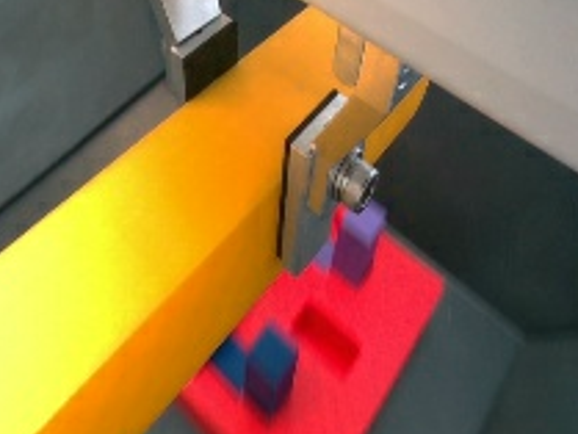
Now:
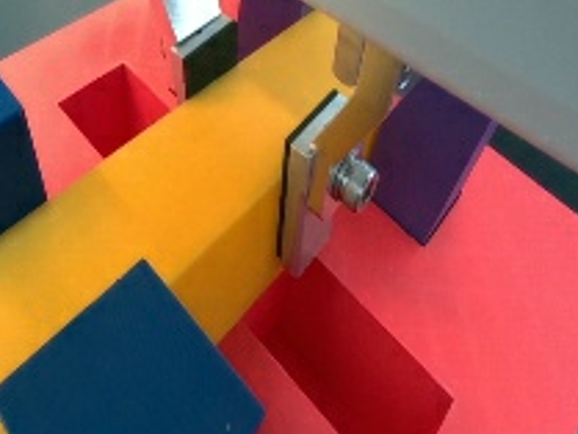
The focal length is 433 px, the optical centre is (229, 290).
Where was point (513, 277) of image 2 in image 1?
[391, 298]
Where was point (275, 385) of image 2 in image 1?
[302, 349]
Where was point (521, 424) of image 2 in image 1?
[387, 352]
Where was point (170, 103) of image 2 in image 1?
hidden
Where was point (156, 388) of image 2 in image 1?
[277, 348]
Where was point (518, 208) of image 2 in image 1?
[397, 267]
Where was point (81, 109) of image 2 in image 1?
hidden
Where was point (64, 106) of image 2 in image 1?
hidden
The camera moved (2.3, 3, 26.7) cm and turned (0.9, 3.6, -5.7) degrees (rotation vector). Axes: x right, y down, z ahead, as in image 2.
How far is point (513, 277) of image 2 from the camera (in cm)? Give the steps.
Same point in image 1: (391, 298)
Lens distortion: small
Corrected for the turn = (391, 298) rotated by (-0.9, -3.6, 5.7) degrees = (359, 319)
Disparity in x = 359 - 513 = -154 px
Pixels from centre = 359 - 229 = 130 px
Depth = (focal length * move right - pixels from centre * move ahead) / disparity = (433 * 2.3 - 130 * 26.7) / (-154) = (995.9 - 3471) / (-154) = -2475.1 / (-154) = 16.1 cm
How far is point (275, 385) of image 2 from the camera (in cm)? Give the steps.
Same point in image 1: (302, 349)
Lens distortion: small, but non-square pixels can throw off triangulation
Depth ~ 12.9 cm
